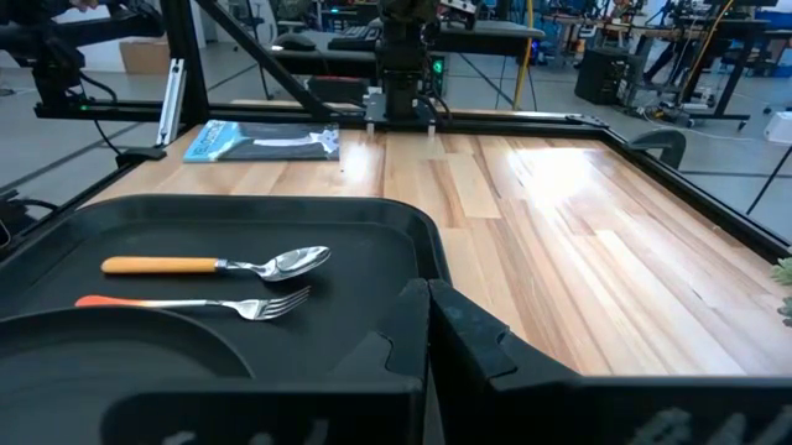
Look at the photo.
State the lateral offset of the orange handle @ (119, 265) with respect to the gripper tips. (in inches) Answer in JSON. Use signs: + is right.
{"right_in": -9.4}
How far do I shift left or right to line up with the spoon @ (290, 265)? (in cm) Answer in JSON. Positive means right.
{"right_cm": -9.6}
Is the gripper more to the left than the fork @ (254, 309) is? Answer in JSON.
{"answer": false}
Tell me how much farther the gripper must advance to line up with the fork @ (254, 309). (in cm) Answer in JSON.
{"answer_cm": 16.5}
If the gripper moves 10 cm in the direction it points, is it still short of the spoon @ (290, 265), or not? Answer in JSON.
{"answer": true}
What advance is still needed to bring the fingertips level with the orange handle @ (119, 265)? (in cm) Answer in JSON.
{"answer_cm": 20.2}
